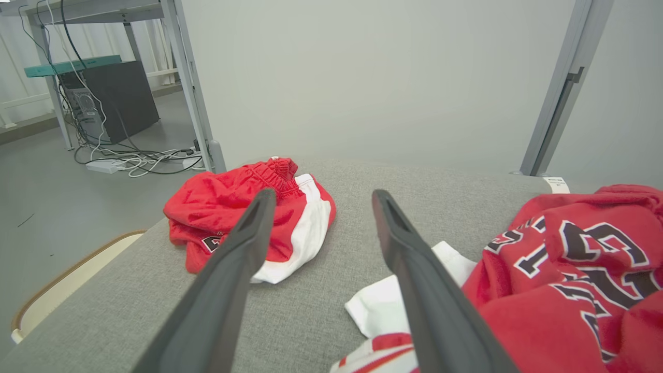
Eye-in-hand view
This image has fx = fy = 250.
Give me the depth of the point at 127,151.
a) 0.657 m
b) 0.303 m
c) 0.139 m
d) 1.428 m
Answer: d) 1.428 m
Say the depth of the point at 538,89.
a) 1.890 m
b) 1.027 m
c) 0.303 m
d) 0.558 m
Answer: d) 0.558 m
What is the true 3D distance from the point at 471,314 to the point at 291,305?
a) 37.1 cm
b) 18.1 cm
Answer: b) 18.1 cm
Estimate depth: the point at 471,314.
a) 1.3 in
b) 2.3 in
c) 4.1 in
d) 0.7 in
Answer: b) 2.3 in
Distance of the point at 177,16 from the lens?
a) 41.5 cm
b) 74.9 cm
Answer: b) 74.9 cm
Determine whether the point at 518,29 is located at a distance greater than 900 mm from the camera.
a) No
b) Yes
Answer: a) No
